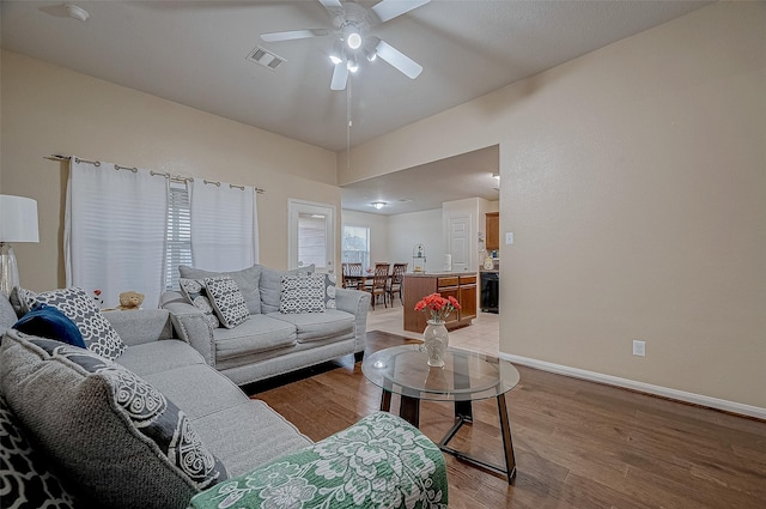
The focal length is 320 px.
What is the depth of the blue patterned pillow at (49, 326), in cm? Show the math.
Opposite edges: (12, 328), (86, 347)
True size ≈ 21.5 cm
Size in the image = √((86 - 12)² + (347 - 328)²) = 76 px
Depth = focal length × true size / size in the image = 320 × 21.5 / 76 = 90.5 cm
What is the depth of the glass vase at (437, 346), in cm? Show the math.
Opposite edges: (435, 319), (435, 367)
True size ≈ 28.1 cm
Size in the image = 367 - 319 = 48 px
Depth = focal length × true size / size in the image = 320 × 28.1 / 48 = 187.3 cm
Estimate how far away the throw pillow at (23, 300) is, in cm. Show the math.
Opposite edges: (19, 286), (19, 318)
True size ≈ 15.9 cm
Size in the image = 318 - 286 = 32 px
Depth = focal length × true size / size in the image = 320 × 15.9 / 32 = 159.0 cm
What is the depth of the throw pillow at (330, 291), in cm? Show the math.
Opposite edges: (330, 274), (331, 309)
True size ≈ 37.2 cm
Size in the image = √((331 - 330)² + (309 - 274)²) = 35 px
Depth = focal length × true size / size in the image = 320 × 37.2 / 35 = 340.1 cm
